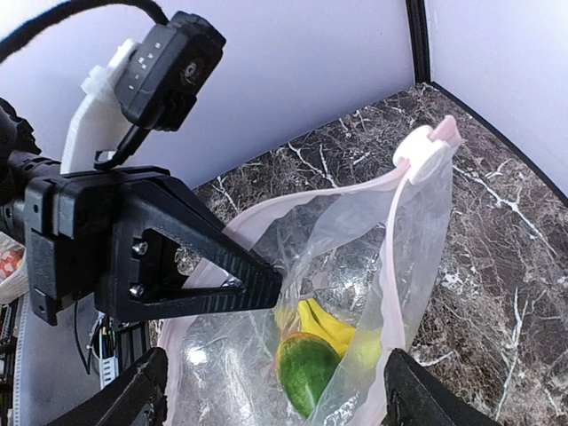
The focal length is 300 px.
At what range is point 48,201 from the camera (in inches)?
3.57

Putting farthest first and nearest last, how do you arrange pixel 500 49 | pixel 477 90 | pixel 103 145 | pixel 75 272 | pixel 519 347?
pixel 477 90 > pixel 500 49 > pixel 519 347 > pixel 103 145 > pixel 75 272

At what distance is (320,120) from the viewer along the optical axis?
0.650m

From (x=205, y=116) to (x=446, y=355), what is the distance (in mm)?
567

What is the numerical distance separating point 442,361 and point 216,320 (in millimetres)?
311

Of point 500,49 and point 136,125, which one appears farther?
point 500,49

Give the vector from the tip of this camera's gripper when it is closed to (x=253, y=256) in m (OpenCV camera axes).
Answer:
(-0.010, -0.033, 0.036)

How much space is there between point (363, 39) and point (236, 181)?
39.7cm

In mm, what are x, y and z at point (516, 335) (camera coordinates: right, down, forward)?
(297, 149, 272)

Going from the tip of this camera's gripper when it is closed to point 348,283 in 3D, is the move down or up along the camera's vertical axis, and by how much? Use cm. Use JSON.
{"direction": "down", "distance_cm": 4.1}

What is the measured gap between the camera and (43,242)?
0.302ft

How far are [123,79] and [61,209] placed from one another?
59mm

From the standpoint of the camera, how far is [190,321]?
5.87 inches

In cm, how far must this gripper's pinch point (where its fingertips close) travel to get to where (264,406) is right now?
30.8

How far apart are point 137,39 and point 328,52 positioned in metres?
0.363

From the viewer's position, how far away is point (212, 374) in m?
0.379

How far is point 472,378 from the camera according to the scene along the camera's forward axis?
10.57 inches

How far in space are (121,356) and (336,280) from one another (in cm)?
39.0

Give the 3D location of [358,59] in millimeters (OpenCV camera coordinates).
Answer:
(175, -325, 568)

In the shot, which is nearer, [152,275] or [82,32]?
[152,275]

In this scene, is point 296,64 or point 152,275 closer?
point 152,275

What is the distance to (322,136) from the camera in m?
0.590

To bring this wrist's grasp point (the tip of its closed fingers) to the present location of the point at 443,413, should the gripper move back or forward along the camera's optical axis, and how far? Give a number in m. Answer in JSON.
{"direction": "back", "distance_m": 0.039}

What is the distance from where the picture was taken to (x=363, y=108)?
59.9 centimetres

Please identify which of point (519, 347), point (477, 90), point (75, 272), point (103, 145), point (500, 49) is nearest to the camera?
point (75, 272)

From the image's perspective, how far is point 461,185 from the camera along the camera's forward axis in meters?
0.419

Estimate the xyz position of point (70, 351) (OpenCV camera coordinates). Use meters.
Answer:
(-0.425, 0.284, 0.486)
